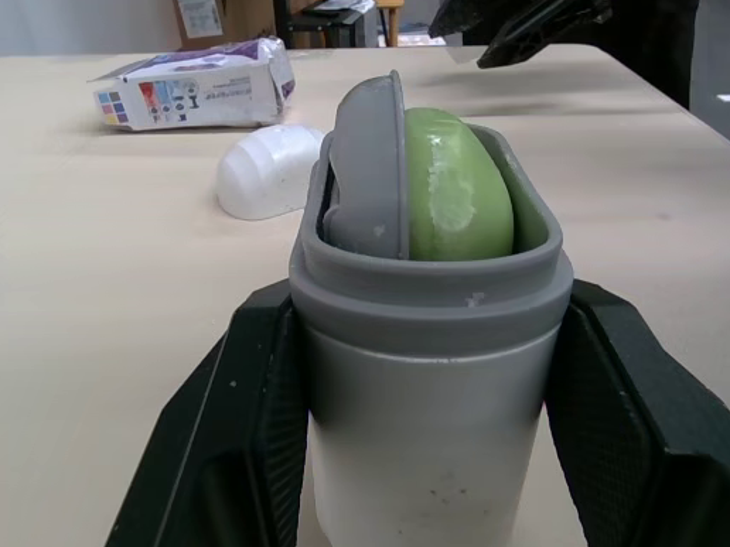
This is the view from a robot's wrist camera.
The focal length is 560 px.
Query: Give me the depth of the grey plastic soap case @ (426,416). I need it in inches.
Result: 3.0 in
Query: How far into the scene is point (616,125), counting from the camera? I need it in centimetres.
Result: 33.0 cm
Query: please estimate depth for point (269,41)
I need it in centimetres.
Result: 38.1 cm
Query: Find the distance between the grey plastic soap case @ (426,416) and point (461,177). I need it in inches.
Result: 1.4 in
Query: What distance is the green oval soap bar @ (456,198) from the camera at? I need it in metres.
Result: 0.079 m
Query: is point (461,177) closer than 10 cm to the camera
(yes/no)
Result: yes
